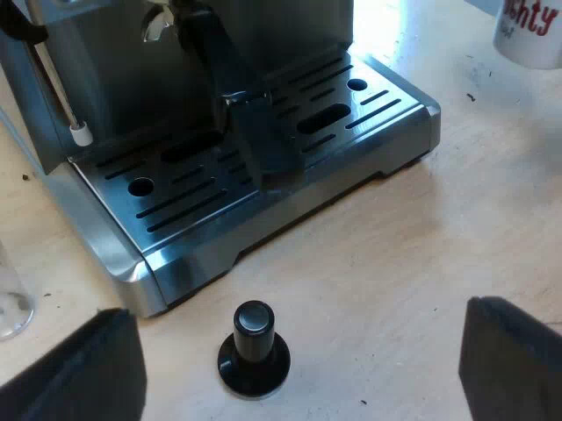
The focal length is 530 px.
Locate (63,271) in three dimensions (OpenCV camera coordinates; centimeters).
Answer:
(-17.1, 3.6, 40.9)

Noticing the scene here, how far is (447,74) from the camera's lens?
59.9 cm

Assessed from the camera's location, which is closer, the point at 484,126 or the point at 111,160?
the point at 111,160

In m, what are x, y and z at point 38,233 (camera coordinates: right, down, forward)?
(-0.200, 0.008, 0.430)

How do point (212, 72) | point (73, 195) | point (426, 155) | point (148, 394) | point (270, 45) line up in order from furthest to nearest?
1. point (426, 155)
2. point (270, 45)
3. point (73, 195)
4. point (148, 394)
5. point (212, 72)

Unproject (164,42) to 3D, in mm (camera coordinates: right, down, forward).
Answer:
(-89, -132, 388)

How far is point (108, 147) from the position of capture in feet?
1.359

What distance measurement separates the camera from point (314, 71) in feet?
1.621

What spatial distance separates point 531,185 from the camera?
49.7 cm

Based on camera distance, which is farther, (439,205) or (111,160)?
(439,205)

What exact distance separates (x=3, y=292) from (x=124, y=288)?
76 millimetres

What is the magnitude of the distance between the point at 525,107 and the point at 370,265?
0.282 metres

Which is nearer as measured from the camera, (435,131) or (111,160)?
(111,160)

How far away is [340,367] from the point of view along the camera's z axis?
1.223 feet

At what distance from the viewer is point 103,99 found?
386 millimetres

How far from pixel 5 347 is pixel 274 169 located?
0.261 meters

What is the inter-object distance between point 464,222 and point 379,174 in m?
0.087

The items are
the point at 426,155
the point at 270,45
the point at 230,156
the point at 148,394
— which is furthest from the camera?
the point at 426,155

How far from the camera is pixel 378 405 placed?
1.174ft

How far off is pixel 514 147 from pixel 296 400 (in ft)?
1.109

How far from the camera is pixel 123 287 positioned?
35.5 cm

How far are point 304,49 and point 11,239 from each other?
0.982 ft

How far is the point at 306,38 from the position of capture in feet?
1.597
